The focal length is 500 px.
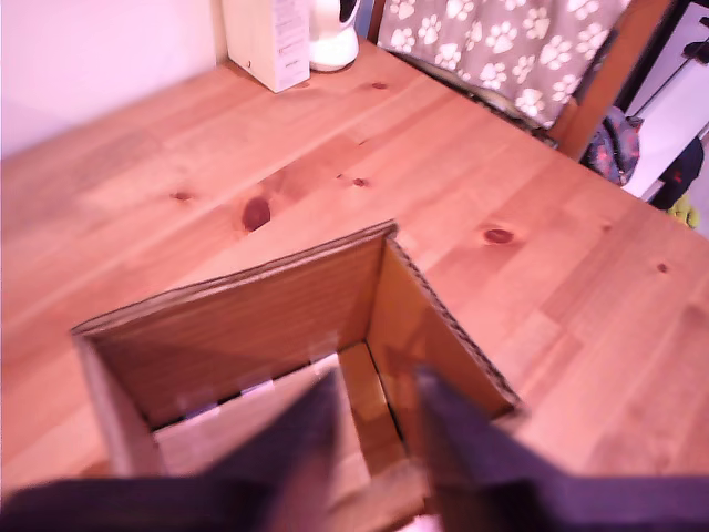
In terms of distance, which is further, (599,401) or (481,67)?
(481,67)

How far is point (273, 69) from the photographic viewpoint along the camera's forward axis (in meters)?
0.557

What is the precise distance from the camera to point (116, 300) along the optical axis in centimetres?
40.3

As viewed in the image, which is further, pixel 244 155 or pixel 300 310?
pixel 244 155

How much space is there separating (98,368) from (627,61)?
1.817 ft

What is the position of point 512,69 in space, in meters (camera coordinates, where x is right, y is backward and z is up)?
(0.179, -0.582, 0.233)

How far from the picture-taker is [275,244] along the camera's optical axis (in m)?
0.449

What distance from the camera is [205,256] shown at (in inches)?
17.14

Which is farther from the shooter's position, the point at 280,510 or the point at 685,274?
the point at 685,274

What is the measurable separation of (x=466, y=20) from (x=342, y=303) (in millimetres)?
451

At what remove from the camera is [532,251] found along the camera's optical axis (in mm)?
469

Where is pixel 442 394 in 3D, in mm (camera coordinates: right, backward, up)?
(18, -109, -27)

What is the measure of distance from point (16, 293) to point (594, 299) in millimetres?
482

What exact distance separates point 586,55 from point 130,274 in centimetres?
50.1

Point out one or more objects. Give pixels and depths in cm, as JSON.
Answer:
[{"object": "dice tower", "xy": [255, 321], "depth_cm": 26.5}]

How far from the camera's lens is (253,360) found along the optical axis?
29.9cm

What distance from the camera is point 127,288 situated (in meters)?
0.410

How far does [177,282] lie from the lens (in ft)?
1.368
